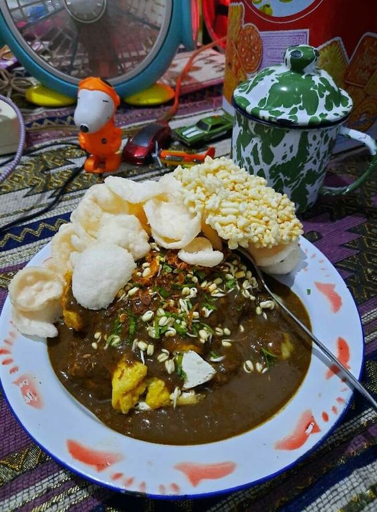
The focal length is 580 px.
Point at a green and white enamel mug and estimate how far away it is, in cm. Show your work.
Position in the image: (294, 126)
Endpoints: (286, 50), (311, 205)
Apparent size = sqrt((311 - 286)^2 + (205 - 50)^2) = 157 px
Real size ≈ 12.9 cm
Distance = focal length * real size / apparent size = 580 * 12.9 / 157 = 47.7 cm
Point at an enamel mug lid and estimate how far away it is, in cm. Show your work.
Position in the image: (293, 93)
Endpoints: (234, 90), (349, 97)
Apparent size = sqrt((349 - 234)^2 + (97 - 90)^2) = 115 px
Real size ≈ 9.3 cm
Distance = focal length * real size / apparent size = 580 * 9.3 / 115 = 46.9 cm
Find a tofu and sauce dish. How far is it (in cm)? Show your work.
Position in the image: (172, 304)
Endpoints: (55, 240), (303, 376)
Apparent size = sqrt((303 - 55)^2 + (376 - 240)^2) = 283 px
Real size ≈ 17.9 cm
Distance = focal length * real size / apparent size = 580 * 17.9 / 283 = 36.7 cm
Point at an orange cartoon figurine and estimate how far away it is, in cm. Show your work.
Position in the image: (98, 125)
Endpoints: (92, 76), (103, 172)
Apparent size = sqrt((103 - 92)^2 + (172 - 76)^2) = 97 px
Real size ≈ 8.8 cm
Distance = focal length * real size / apparent size = 580 * 8.8 / 97 = 52.6 cm
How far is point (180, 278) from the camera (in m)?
0.367
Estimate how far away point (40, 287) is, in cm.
37.6
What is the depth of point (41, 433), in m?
0.319
